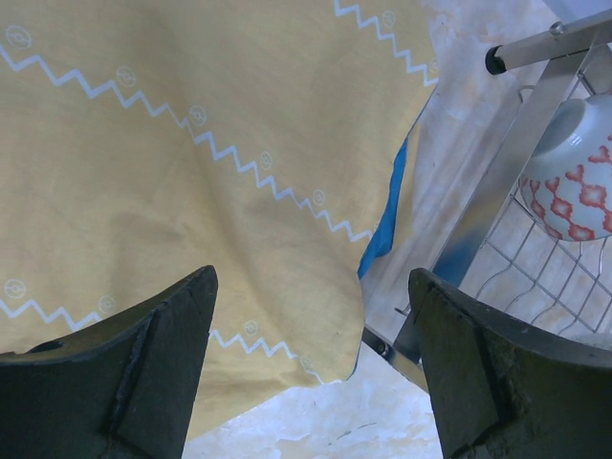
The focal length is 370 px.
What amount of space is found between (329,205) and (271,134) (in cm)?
6.6

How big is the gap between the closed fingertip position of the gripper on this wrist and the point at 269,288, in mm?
92

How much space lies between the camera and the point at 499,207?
251mm

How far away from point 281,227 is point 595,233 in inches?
8.12

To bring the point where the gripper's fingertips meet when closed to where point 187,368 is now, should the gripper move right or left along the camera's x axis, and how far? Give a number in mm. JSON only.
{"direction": "left", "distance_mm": 39}

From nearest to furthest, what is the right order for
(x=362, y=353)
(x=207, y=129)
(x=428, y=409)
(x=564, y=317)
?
(x=207, y=129)
(x=362, y=353)
(x=428, y=409)
(x=564, y=317)

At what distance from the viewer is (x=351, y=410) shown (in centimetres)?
32.6

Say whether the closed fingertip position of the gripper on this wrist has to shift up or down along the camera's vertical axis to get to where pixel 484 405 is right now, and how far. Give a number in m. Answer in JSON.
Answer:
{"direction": "down", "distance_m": 0.021}

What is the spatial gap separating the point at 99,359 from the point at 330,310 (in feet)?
0.59

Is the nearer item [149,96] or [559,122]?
[149,96]

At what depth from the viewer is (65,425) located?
0.203 ft

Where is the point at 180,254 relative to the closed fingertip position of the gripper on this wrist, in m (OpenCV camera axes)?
(-0.084, -0.004, 0.087)

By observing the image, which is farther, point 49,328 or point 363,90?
point 363,90

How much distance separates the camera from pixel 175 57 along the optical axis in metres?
0.21

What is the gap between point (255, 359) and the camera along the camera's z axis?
27.1cm

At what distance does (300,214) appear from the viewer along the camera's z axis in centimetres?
24.9

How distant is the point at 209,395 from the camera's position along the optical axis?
0.25 m

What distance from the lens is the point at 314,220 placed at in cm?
25.7

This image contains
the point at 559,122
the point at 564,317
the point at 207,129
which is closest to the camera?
the point at 207,129

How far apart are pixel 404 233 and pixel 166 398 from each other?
0.771 ft

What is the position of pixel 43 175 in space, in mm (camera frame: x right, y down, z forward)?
(-145, -30, 201)

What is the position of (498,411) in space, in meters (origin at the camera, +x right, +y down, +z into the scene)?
(0.039, 0.038, 0.077)

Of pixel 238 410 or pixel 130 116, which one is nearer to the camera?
pixel 130 116

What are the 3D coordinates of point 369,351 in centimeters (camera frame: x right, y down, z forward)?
(5.1, 10.5, 32.4)

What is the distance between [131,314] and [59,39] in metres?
0.18

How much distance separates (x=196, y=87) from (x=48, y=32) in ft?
0.26

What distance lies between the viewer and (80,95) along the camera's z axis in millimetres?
205
